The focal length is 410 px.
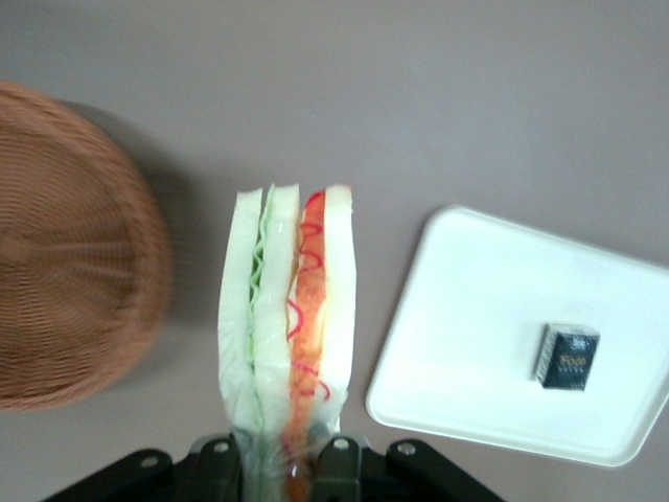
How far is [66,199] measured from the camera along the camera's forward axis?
368mm

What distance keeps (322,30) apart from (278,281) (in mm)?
326

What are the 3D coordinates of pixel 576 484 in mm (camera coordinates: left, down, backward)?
(-307, 293, -518)

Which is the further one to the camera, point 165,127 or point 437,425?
point 437,425

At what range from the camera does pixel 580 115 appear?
1.341ft

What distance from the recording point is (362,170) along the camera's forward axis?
0.403m

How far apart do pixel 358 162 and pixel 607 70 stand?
264 millimetres

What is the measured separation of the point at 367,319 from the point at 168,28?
13.26 inches

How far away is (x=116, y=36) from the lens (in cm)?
35.4

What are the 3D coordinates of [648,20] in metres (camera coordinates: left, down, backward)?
(-0.300, -0.227, -0.392)

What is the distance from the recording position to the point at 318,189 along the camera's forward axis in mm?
404

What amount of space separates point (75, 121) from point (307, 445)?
32.4 centimetres

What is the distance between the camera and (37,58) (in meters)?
0.352

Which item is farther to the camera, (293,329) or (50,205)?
(50,205)

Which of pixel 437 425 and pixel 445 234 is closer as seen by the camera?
pixel 445 234

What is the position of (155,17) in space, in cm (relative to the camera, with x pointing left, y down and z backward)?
(16.0, -21.0, -35.3)

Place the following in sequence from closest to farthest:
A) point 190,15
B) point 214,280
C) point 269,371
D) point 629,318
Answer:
1. point 269,371
2. point 190,15
3. point 214,280
4. point 629,318

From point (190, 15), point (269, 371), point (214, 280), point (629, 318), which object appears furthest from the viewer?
point (629, 318)

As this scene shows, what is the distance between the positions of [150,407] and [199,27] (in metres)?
0.387

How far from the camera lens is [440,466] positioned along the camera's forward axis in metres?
0.105

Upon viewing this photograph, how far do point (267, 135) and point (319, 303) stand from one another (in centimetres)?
30.2

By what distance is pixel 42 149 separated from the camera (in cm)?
35.8

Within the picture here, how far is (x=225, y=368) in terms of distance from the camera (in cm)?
12.0
